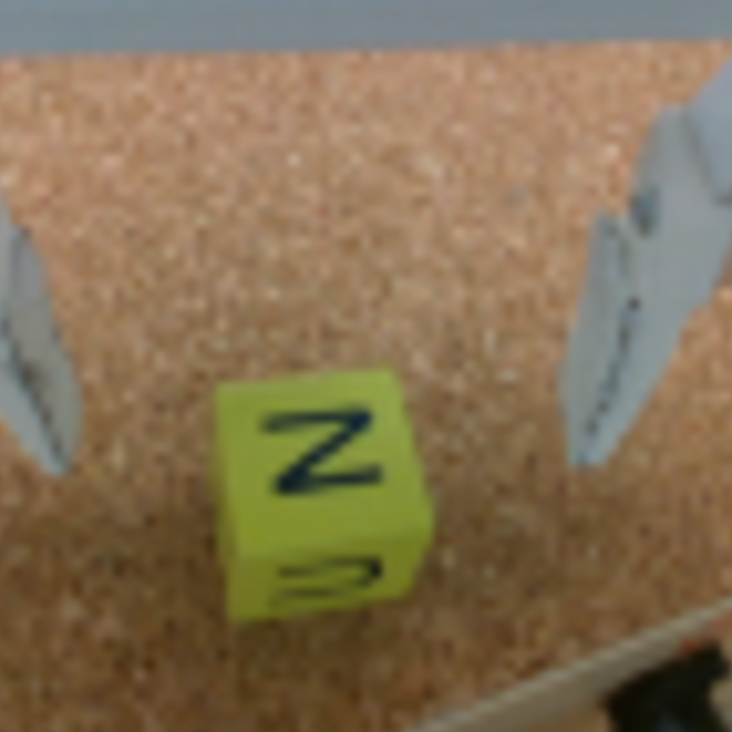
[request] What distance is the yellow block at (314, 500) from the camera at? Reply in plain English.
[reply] The estimated depth of the yellow block at (314, 500) from the camera is 17.9 cm.
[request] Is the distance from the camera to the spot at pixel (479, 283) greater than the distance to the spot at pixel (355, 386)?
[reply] Yes.
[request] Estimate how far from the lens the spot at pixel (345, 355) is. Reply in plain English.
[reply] The z-distance from the camera to the spot at pixel (345, 355) is 23.2 cm.
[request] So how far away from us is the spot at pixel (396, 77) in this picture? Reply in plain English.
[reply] Measured from the camera, the spot at pixel (396, 77) is 27.4 cm away.
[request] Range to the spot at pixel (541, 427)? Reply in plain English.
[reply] In camera coordinates, the spot at pixel (541, 427) has a depth of 22.8 cm.
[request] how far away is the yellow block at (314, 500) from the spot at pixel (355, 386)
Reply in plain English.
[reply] The segment joining the spot at pixel (355, 386) and the yellow block at (314, 500) has a length of 2.3 cm.
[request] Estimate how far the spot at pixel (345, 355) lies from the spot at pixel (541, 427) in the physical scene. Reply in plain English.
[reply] Measured point to point, the spot at pixel (541, 427) and the spot at pixel (345, 355) are 4.4 cm apart.
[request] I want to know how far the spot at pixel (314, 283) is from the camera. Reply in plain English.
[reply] Looking through the camera, the spot at pixel (314, 283) is about 24.0 cm away.
